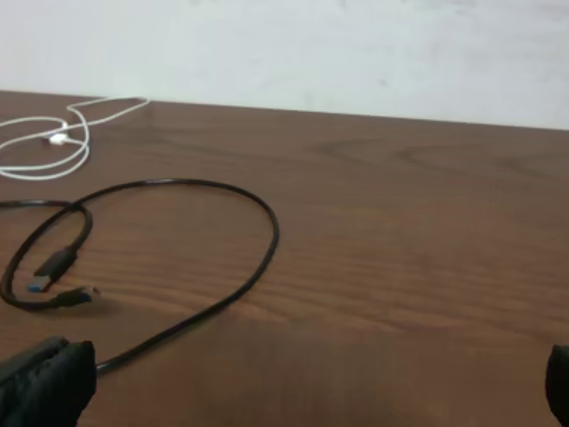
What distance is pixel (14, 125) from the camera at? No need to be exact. 23 in.
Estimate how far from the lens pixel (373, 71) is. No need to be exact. 23 in.
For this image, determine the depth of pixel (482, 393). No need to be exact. 11 in.
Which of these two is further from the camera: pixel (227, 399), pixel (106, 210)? Pixel (106, 210).
